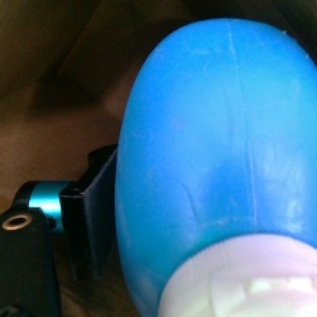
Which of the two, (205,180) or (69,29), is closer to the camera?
(205,180)

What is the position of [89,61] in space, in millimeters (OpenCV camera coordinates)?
(-47, -67, 203)

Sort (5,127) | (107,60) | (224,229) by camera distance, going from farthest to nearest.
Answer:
(107,60), (5,127), (224,229)

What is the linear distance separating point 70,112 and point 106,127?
0.086 feet

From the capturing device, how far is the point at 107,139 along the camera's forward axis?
0.564 feet

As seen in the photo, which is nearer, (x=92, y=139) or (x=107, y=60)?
(x=92, y=139)

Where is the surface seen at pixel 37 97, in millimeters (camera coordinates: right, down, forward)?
(-62, -32, 154)

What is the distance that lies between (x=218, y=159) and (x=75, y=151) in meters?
0.092

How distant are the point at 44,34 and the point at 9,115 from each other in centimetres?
3.8

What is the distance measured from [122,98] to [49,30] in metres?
0.083

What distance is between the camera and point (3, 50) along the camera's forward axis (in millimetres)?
101

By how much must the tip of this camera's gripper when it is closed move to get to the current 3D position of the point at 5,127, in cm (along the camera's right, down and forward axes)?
(-7.8, -2.0, 0.4)

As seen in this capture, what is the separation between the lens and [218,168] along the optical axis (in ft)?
0.196

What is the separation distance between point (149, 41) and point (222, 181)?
0.530 feet

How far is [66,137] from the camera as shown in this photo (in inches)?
5.55

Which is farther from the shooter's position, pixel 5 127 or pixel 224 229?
pixel 5 127

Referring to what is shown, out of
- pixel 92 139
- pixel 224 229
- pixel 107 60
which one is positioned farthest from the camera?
pixel 107 60

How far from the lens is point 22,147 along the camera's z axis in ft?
0.372

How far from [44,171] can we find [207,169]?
72mm

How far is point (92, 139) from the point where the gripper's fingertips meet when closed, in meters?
0.074

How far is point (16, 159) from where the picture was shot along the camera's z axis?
10.6cm

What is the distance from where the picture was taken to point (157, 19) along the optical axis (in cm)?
19.0

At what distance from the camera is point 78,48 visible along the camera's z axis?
0.654 ft

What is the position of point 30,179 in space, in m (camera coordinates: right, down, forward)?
(-0.044, 0.007, 0.103)

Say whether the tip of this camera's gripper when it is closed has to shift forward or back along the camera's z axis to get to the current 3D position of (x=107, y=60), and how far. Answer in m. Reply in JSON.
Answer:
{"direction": "forward", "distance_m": 0.090}

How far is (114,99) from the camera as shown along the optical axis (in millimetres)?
211
